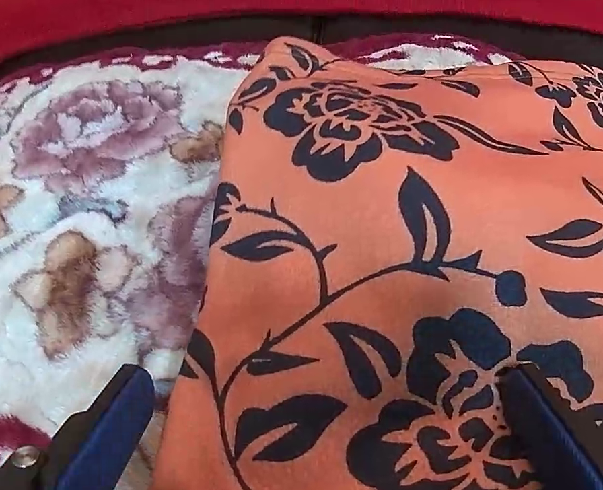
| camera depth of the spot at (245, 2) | 43.2 centimeters |
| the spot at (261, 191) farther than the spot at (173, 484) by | 6.9 centimeters |
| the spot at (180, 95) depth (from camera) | 31.5 centimeters |
